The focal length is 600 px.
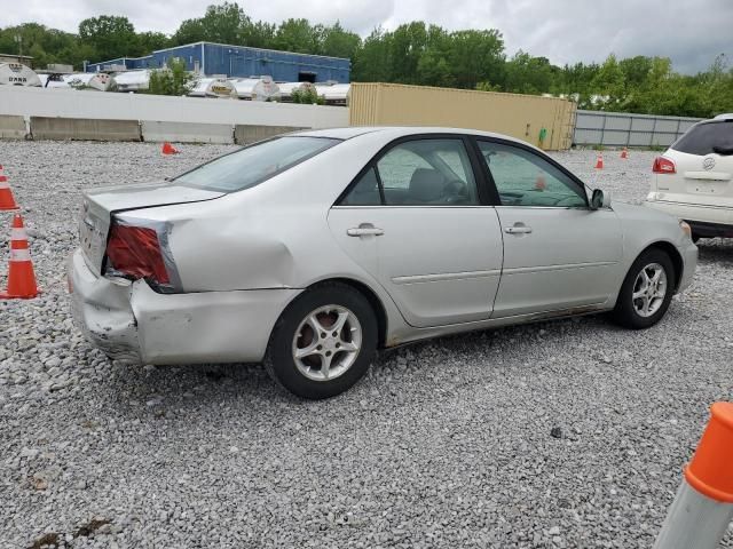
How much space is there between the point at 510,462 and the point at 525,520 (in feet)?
1.40

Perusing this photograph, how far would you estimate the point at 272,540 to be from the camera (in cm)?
235

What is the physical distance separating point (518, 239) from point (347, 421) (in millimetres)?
1675

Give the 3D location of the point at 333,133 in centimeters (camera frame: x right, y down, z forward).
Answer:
(-21, -92, 387)

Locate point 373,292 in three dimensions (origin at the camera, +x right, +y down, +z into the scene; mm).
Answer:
(43, 102, 3420)

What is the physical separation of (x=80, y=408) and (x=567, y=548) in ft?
8.37

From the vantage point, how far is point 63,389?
11.4 feet

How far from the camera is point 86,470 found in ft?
9.00

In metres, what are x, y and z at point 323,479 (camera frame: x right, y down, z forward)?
(-0.20, 0.95, 2.75)

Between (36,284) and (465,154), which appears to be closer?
(465,154)

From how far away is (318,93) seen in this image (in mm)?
40125

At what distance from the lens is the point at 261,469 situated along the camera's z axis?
2807mm

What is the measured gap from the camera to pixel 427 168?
383 centimetres

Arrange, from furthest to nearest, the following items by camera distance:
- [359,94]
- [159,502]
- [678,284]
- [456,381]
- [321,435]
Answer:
[359,94] → [678,284] → [456,381] → [321,435] → [159,502]

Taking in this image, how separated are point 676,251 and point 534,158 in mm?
1618

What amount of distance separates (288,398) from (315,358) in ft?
0.96

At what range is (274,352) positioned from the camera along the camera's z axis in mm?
3188

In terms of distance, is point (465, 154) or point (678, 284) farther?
point (678, 284)

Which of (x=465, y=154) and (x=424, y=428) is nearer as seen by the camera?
(x=424, y=428)

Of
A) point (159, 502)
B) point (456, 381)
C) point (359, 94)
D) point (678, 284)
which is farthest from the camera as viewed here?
point (359, 94)

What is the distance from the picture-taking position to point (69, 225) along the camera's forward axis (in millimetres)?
7277

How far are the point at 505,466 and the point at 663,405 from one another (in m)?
1.32

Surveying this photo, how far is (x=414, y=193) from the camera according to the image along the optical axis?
146 inches
